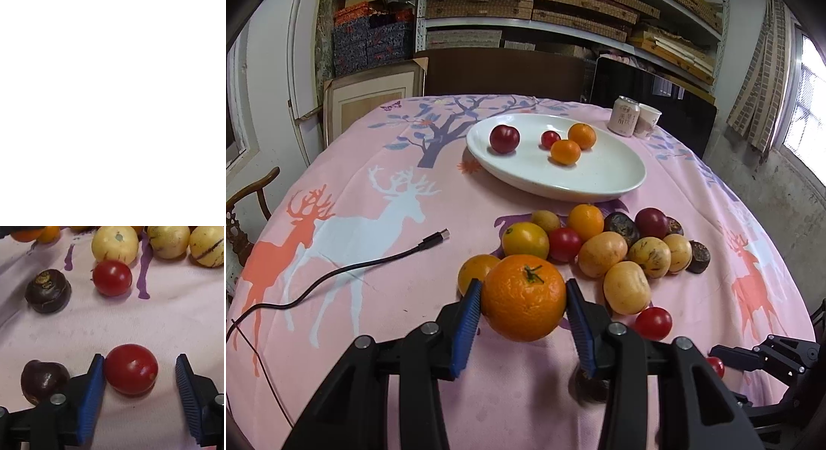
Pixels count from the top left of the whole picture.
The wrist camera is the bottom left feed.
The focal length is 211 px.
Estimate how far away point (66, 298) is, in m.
0.17
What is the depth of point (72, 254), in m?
0.21
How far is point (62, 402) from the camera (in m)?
0.07
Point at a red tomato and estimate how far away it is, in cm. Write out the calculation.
Location: (131, 369)
Edges: (105, 369), (158, 371)
Size in pixels = √((158 − 105)² + (371 − 369)²) = 53 px
Actual size ≈ 2.9 cm
Depth = focal length × actual size / size in pixels = 211 × 2.9 / 53 = 11.5 cm
